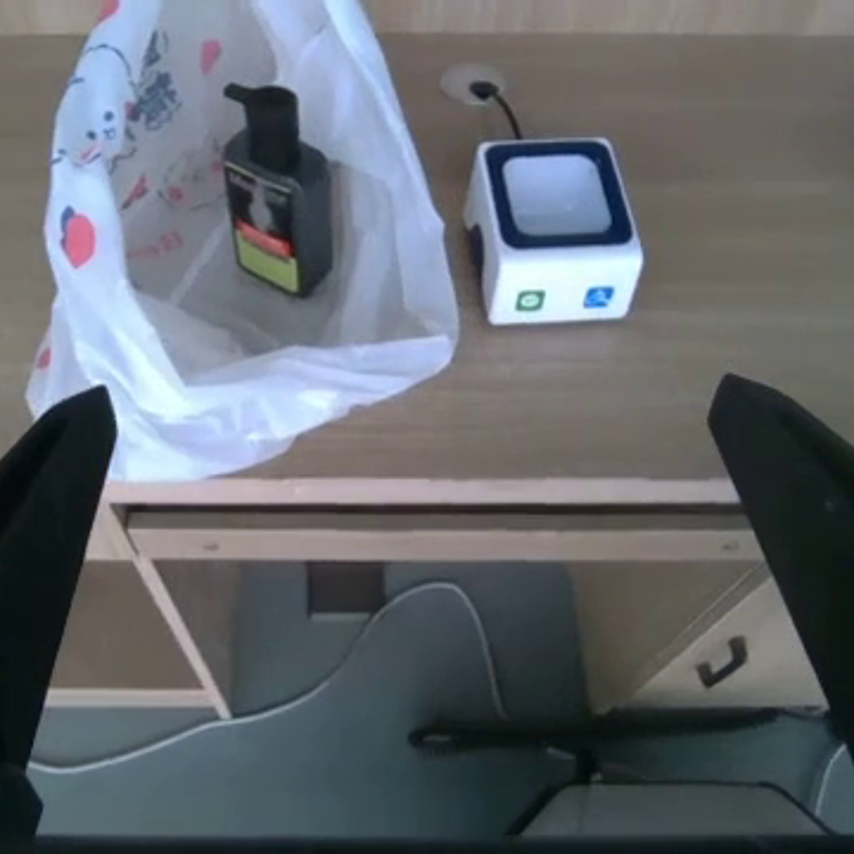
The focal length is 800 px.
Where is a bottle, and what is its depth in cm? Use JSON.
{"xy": [276, 167], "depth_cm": 46.8}
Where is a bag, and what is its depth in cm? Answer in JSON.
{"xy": [233, 378], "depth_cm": 38.3}
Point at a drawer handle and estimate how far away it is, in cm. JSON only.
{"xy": [712, 677], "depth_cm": 80.4}
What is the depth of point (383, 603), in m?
1.18
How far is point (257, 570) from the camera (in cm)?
121.6
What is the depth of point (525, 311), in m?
0.52
